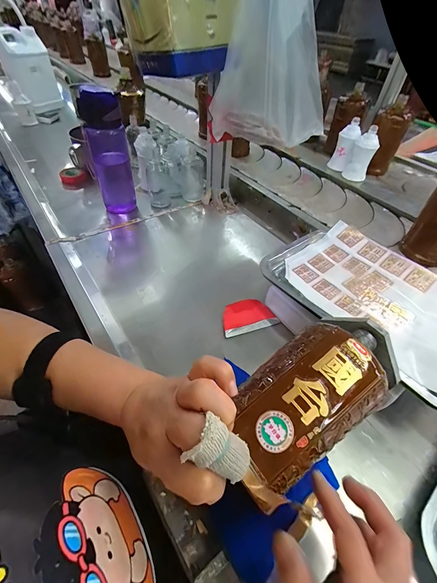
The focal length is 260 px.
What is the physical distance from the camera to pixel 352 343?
22.8 centimetres

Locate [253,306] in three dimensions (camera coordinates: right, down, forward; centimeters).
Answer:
(5.7, 2.5, 43.2)

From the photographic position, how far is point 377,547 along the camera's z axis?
182 mm

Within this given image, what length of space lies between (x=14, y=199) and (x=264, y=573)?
3.483 ft

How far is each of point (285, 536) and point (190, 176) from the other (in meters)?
0.70

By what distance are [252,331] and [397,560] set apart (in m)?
0.28

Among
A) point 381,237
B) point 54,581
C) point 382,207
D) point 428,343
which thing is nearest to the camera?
point 54,581

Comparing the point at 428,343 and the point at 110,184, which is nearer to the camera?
the point at 428,343

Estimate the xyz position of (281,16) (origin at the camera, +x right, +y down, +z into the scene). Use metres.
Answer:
(0.088, -0.385, 0.371)

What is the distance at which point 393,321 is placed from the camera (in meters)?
0.38

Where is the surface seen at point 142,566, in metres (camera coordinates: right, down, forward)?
(-0.062, 0.223, 0.213)

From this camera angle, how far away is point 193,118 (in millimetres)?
1052

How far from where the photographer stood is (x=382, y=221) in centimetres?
60.8

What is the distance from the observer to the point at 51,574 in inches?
6.06

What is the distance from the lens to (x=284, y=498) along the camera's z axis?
0.20 meters

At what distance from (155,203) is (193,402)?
1.862 feet

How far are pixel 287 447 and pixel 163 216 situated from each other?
0.56 m

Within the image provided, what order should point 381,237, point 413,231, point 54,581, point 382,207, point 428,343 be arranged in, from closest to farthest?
point 54,581 < point 428,343 < point 413,231 < point 381,237 < point 382,207

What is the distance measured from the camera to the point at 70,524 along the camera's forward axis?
0.18 meters

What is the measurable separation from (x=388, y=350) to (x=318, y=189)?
0.55m

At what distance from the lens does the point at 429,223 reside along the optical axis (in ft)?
1.58

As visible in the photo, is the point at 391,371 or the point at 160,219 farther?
the point at 160,219

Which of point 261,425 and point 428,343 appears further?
point 428,343
